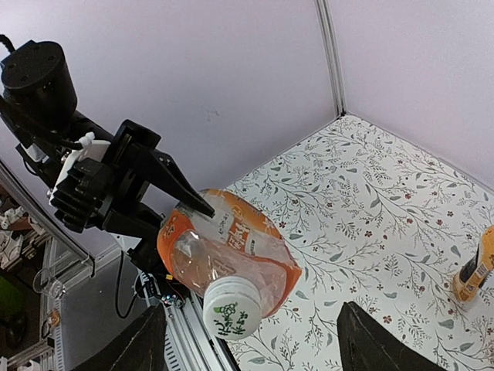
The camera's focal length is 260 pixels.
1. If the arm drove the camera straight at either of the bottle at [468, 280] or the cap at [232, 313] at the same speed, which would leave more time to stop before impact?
The bottle
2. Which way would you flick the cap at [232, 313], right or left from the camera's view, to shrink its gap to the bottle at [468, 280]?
Right
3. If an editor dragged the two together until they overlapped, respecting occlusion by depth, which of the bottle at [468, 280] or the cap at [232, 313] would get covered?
The bottle
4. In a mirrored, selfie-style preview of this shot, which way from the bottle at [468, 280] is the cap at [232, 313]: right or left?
Right
